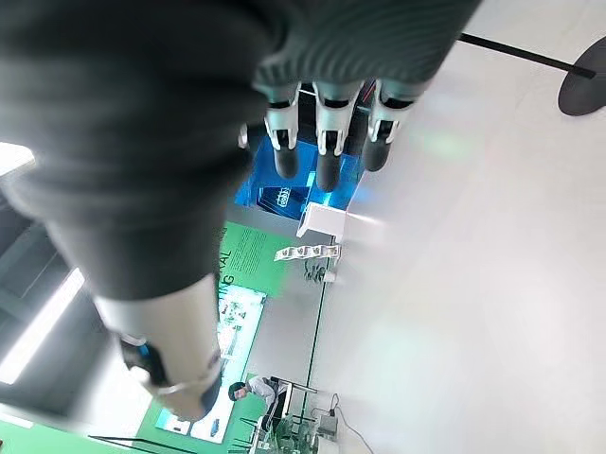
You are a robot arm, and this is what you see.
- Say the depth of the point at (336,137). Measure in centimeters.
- 16.9 centimeters
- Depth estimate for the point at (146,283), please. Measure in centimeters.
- 5.9 centimeters
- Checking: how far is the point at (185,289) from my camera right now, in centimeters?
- 6.2 centimeters
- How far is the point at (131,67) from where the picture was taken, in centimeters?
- 4.6 centimeters
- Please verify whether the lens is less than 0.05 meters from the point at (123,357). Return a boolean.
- False
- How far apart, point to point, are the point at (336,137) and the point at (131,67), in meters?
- 0.137 meters
